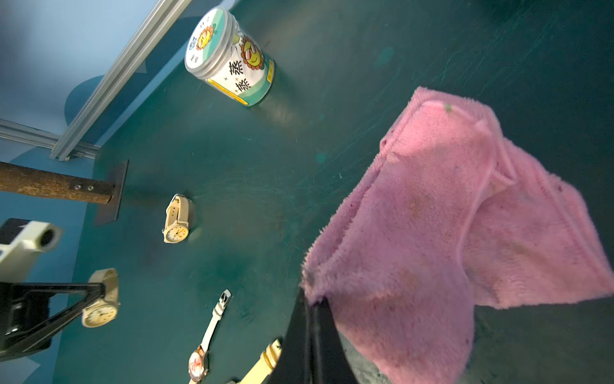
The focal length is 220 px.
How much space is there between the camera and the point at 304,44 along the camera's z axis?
0.300 m

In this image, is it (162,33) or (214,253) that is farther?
(162,33)

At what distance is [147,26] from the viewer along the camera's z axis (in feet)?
1.436

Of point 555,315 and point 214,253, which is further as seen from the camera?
point 214,253

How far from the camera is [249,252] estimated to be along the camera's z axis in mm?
266

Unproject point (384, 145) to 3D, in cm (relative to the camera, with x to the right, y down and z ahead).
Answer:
(6.7, -2.8, 18.4)

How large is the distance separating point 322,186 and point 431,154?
10.8cm

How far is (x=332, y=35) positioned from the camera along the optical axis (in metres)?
0.275

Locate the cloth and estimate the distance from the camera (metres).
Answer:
[432,233], 0.138 metres

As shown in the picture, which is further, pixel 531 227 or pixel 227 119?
pixel 227 119

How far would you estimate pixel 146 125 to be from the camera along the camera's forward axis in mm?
558

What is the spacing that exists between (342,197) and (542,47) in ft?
0.606

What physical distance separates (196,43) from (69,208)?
2.368 ft

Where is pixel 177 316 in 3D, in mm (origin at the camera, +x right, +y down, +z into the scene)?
(-188, 183, 312)

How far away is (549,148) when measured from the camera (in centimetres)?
14.4

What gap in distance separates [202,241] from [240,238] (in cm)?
8.1

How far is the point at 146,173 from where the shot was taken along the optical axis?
489 mm

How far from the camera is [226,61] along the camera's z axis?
0.263m
